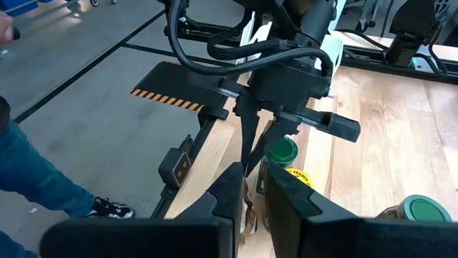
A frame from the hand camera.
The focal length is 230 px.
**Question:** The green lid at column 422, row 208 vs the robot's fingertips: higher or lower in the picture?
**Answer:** In the picture, the green lid at column 422, row 208 appears lower than the robot's fingertips.

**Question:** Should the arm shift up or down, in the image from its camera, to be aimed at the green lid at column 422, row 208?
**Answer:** Go down to aim at the green lid at column 422, row 208.

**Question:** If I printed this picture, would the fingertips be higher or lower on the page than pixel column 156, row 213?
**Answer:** In the picture, the fingertips appear higher than pixel column 156, row 213.

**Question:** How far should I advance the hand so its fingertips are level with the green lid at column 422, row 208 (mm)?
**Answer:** 102 mm more.

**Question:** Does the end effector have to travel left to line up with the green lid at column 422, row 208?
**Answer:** no

